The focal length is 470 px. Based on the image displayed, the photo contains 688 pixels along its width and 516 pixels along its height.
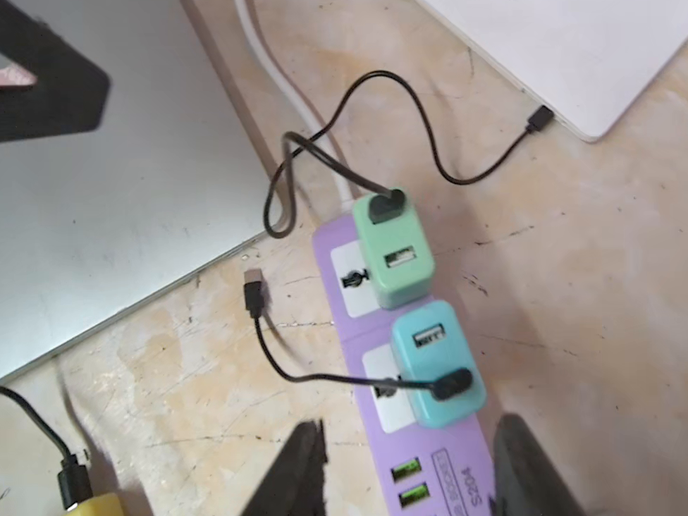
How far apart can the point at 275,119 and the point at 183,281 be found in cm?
10.4

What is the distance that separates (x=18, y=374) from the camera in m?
0.266

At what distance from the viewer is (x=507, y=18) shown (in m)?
0.287

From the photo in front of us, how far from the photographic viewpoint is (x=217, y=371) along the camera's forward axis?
0.263m

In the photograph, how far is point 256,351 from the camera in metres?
0.263

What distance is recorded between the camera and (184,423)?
259 mm

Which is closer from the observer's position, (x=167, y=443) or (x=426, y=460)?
(x=426, y=460)

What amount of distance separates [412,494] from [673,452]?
0.449 ft

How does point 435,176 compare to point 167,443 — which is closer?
point 167,443

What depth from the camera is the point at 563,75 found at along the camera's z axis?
273mm

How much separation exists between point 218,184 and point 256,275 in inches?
2.09

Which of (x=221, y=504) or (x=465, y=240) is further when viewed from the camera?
(x=465, y=240)

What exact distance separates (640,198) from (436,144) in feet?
0.417

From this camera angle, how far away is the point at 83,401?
26.5cm

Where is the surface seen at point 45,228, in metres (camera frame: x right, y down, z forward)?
(-0.159, -0.017, 0.278)

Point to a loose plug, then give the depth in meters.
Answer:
(255,290), 0.263 meters

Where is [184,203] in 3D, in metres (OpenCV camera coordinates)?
(-0.086, -0.030, 0.273)

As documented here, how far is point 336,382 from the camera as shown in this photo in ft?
0.839
